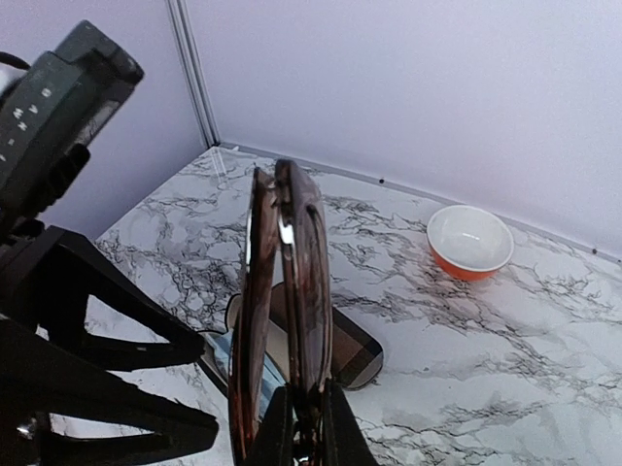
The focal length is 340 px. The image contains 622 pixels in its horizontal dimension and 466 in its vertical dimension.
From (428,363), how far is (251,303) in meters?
0.32

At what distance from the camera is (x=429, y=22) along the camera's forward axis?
38.6 centimetres

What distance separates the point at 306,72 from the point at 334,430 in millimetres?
585

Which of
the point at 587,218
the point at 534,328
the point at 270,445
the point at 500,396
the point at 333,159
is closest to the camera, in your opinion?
the point at 270,445

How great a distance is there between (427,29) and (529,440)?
0.53m

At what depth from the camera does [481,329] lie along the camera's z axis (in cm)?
34.9

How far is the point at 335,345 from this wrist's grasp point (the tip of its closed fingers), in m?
0.24

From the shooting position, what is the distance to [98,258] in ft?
0.43

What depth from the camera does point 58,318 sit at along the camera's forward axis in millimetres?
123

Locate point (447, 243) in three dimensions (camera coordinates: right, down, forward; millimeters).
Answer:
(196, 17, 426)

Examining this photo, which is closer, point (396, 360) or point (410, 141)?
point (396, 360)

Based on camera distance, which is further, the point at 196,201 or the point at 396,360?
the point at 196,201

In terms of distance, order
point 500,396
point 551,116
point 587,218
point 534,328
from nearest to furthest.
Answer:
point 500,396 < point 534,328 < point 551,116 < point 587,218

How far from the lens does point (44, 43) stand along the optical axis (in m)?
0.39

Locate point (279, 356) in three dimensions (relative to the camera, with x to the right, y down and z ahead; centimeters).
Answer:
(-2.5, 13.1, 33.1)

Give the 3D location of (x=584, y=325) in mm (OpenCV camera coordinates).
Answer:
(368, 124, 318)

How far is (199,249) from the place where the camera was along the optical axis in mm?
507

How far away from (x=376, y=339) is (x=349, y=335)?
5.2 cm

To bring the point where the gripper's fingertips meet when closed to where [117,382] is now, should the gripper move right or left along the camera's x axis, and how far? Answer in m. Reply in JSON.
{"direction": "left", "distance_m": 0.057}

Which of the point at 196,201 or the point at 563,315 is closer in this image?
the point at 563,315

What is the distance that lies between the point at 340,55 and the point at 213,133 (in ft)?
1.34

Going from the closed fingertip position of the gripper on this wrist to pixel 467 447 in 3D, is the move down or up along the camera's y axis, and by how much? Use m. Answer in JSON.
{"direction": "down", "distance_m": 0.162}

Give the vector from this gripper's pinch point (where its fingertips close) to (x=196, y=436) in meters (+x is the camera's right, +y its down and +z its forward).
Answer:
(-0.038, 0.020, 0.005)

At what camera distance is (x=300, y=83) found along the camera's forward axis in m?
0.57

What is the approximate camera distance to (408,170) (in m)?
0.56

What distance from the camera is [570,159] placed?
0.38 m
